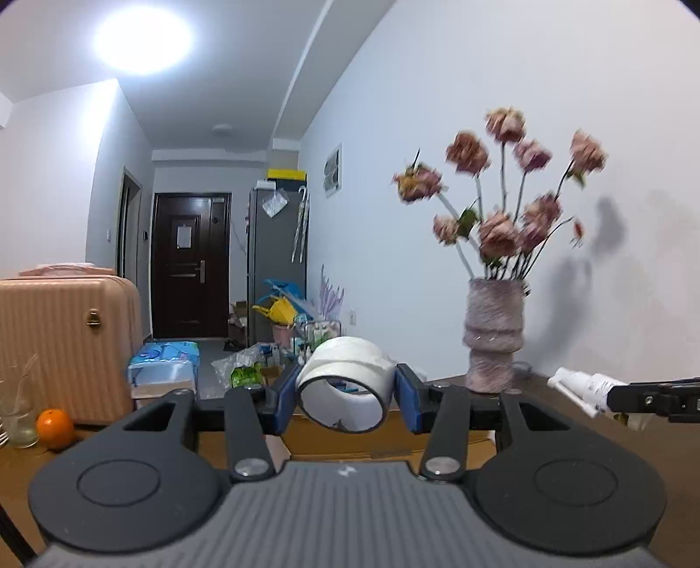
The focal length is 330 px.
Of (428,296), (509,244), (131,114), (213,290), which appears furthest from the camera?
(213,290)

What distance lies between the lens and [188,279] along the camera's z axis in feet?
13.999

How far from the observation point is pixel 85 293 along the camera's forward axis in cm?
34.9

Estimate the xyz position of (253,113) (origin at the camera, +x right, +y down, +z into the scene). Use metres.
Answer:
(-1.051, -1.943, 3.087)

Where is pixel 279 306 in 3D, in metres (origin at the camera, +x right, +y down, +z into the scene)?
(-0.576, 0.124, 2.653)

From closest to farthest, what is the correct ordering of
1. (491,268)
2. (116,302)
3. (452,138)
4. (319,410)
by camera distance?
(319,410) < (116,302) < (491,268) < (452,138)

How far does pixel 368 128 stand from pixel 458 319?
4.175ft

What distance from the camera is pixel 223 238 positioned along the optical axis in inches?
174.31

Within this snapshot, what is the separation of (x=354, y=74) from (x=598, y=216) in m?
1.977

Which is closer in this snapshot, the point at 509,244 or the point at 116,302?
the point at 116,302

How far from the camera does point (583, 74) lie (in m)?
0.501

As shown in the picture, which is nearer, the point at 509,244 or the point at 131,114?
the point at 509,244

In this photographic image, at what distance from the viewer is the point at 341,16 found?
4.866 feet

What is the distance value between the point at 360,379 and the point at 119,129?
351.2cm

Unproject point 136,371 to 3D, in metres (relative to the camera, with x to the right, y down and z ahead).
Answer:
(-0.299, 0.112, 0.378)

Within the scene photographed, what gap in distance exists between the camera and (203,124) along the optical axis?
3.211m

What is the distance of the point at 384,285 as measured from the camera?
5.219 feet

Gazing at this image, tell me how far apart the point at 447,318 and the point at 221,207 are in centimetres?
414.6

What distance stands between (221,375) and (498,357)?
2351 mm

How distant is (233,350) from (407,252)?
308.4cm

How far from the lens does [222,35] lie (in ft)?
5.580

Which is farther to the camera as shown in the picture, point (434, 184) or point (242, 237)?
point (242, 237)

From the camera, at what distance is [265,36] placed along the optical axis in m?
1.795
